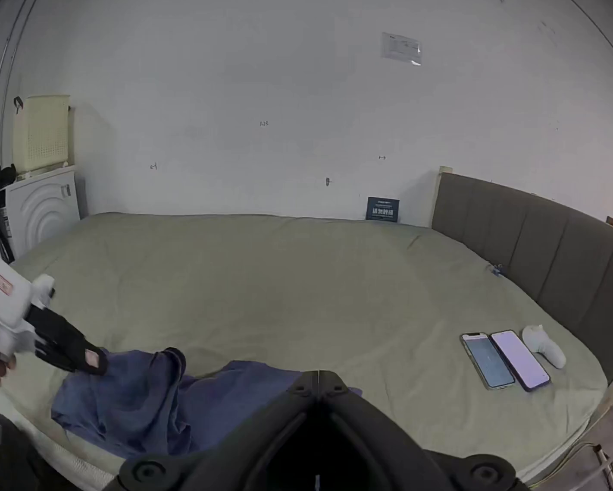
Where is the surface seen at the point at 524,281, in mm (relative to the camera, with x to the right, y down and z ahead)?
(634, 91, 520)

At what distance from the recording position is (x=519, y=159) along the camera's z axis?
3.732 ft

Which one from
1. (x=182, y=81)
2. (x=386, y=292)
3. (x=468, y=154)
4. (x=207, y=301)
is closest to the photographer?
(x=207, y=301)

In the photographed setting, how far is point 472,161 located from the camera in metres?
1.167

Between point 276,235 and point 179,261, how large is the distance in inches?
15.22

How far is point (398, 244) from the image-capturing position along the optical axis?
0.877 metres

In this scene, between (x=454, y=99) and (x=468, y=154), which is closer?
(x=454, y=99)

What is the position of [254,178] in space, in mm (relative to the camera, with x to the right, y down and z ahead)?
(-270, -344, 1222)

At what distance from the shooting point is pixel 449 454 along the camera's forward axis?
200mm

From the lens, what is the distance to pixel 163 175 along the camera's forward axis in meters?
1.199

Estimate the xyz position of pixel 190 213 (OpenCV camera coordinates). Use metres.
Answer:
(-0.648, -0.185, 1.279)

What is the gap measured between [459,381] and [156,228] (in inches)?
45.56

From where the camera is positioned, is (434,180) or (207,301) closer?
(207,301)

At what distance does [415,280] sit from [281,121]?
0.968m

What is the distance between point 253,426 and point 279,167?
123.5 cm

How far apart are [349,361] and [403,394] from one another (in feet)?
0.339

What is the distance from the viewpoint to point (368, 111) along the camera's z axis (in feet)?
3.617

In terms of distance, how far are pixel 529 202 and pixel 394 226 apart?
65.7 cm

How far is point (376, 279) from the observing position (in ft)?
2.052

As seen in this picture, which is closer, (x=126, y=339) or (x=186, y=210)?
(x=126, y=339)

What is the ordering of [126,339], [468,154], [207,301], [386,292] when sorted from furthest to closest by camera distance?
[468,154] > [386,292] > [207,301] > [126,339]

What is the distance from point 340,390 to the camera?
8.3 centimetres

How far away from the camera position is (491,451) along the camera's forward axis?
183 mm
